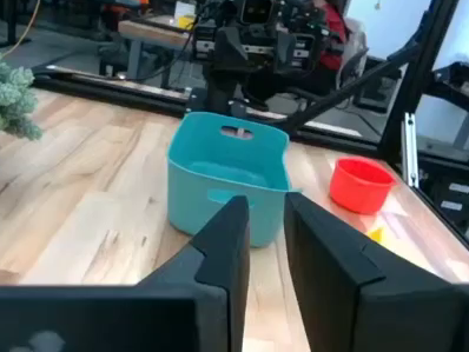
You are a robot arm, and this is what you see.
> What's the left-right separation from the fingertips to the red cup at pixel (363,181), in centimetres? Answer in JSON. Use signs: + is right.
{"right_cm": 16.9}
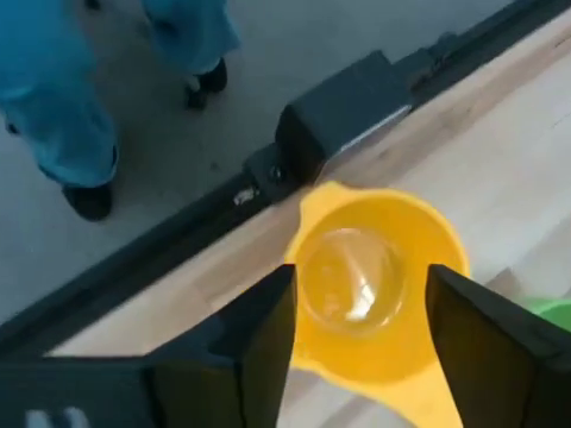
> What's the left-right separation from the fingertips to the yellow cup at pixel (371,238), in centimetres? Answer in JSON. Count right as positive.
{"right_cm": 1.1}
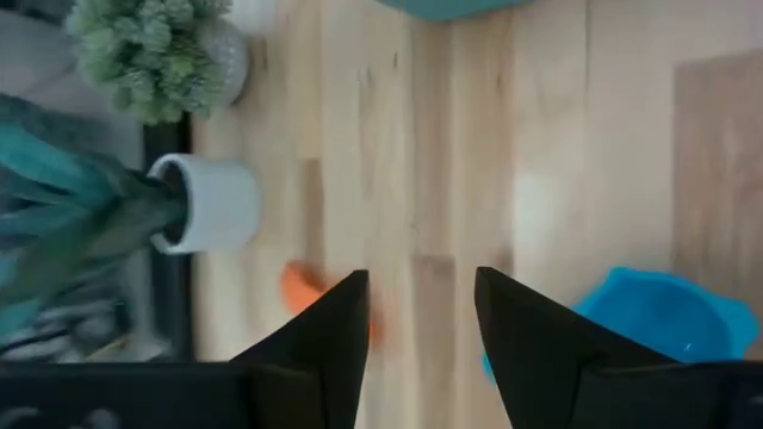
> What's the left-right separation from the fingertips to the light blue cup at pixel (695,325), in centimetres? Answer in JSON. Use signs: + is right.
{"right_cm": 14.7}
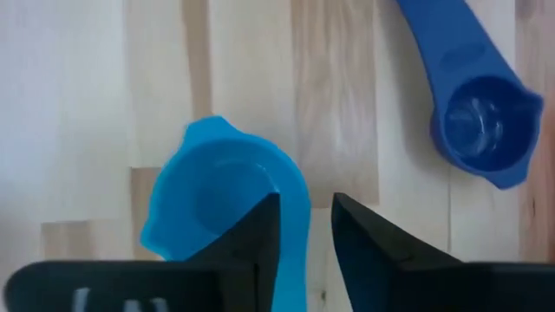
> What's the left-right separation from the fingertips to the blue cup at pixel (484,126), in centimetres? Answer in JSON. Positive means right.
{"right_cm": 10.4}
